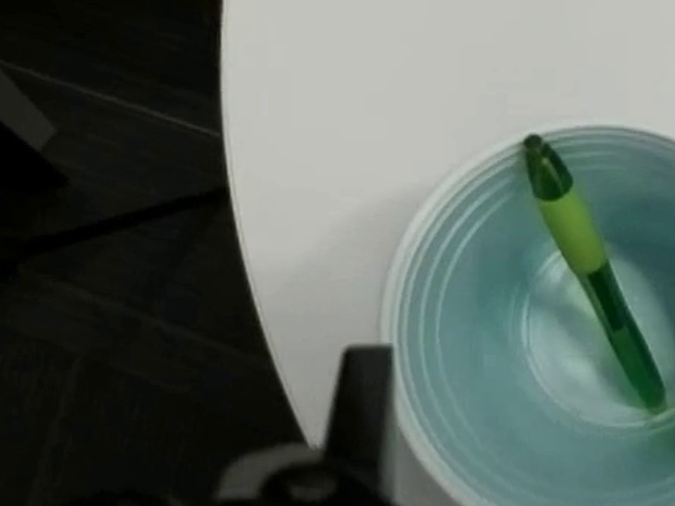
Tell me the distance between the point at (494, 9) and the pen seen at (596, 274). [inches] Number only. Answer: 5.1
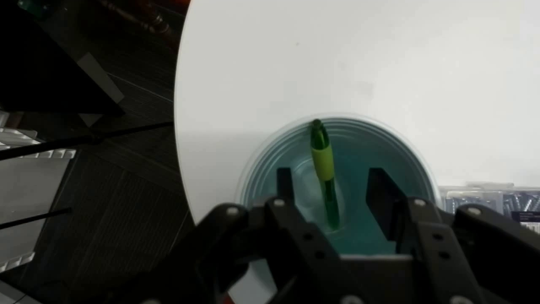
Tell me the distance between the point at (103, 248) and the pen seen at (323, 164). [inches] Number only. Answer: 42.6
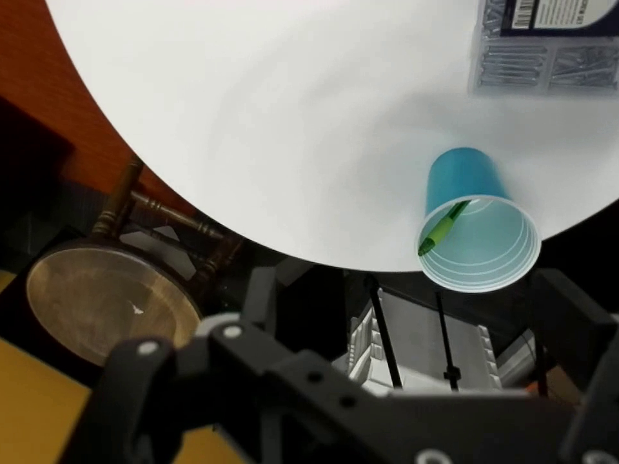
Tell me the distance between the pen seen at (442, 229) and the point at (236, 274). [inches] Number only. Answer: 47.4
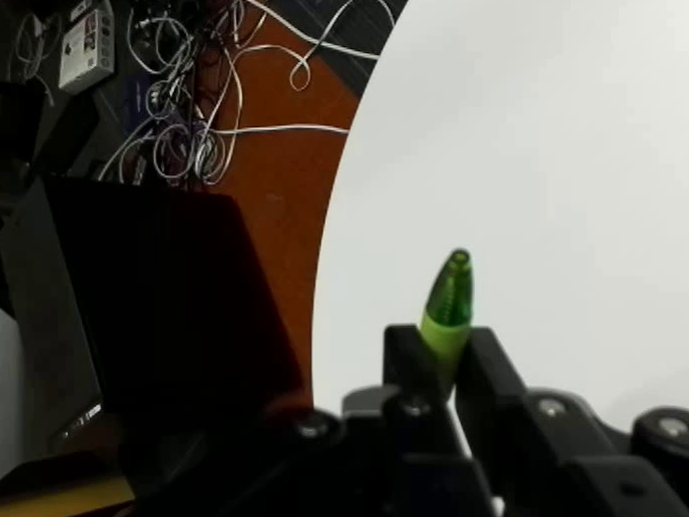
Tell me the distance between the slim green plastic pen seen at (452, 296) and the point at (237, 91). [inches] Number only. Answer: 60.9
